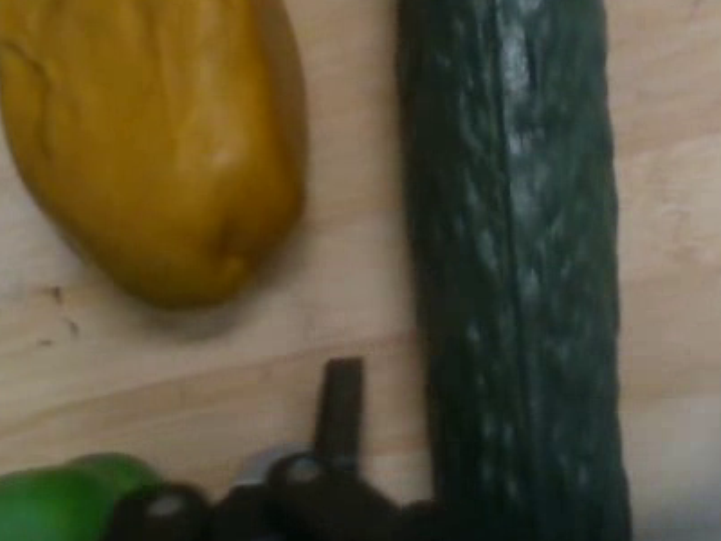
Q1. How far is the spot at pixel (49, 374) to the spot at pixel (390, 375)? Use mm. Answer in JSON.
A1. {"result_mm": 78}

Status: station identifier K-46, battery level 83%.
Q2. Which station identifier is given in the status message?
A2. The station identifier is K-46.

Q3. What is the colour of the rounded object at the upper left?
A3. Yellow-orange.

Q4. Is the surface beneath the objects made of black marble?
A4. No, it appears to be light wood.

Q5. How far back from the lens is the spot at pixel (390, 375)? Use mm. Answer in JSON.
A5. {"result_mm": 226}

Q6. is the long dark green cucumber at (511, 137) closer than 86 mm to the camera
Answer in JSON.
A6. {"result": false}

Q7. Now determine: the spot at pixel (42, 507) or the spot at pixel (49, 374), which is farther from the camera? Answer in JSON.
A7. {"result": "spot at pixel (49, 374)"}

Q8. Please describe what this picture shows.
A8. The picture shows a yellow-orange fruit or vegetable, a long dark green cucumber and part of a bright green object on a light wooden surface, with dark gripper parts at the bottom edge.

